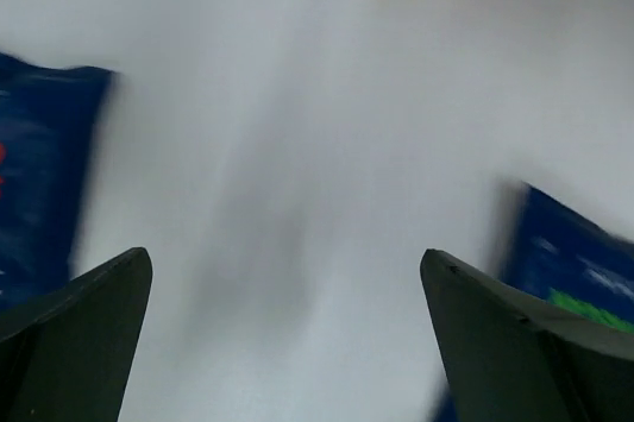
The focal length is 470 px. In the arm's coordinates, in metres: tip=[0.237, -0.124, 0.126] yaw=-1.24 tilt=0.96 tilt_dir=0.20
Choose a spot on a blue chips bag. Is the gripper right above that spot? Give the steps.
Blue chips bag: at (1, 123)
Going straight down, the gripper lands at: (251, 253)
Gap right in the image ~ -0.127 m
Gap up in the image ~ 0.062 m
Image right, in the arm's axes = (cos(yaw), sin(yaw)) = (cos(-1.24), sin(-1.24)) = (0.325, -0.946)
Image up, in the arm's axes = (-sin(yaw), cos(yaw)) = (0.946, 0.325)
Move = gap right * image right + gap up * image up = -0.127 * (0.325, -0.946) + 0.062 * (0.946, 0.325) = (0.017, 0.140) m
Target = tip + move = (0.237, -0.124) + (0.017, 0.140) = (0.254, 0.016) m
Distance to move = sqrt(0.017**2 + 0.140**2) = 0.141 m
Lined up (within 0.02 m)? 0.141 >= 0.02, so no
